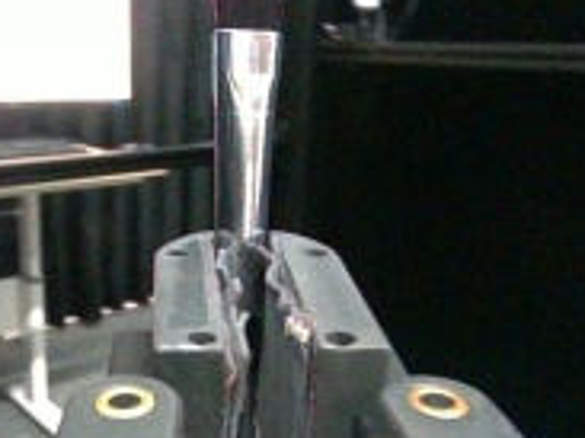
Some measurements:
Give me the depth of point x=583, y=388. Point x=583, y=388 is at a depth of 1.23 metres.
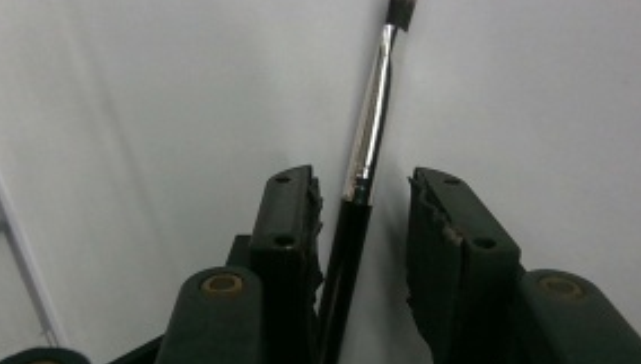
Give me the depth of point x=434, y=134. Point x=434, y=134 is at a depth of 0.12 metres.
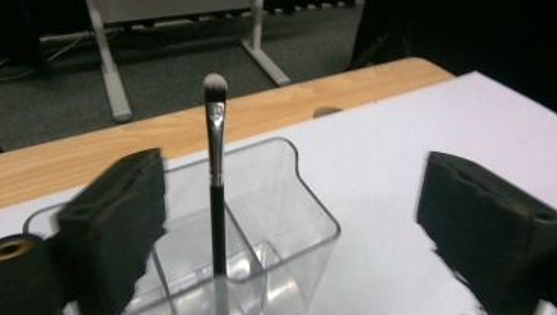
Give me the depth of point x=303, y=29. Point x=303, y=29 is at a depth of 2.11 metres.
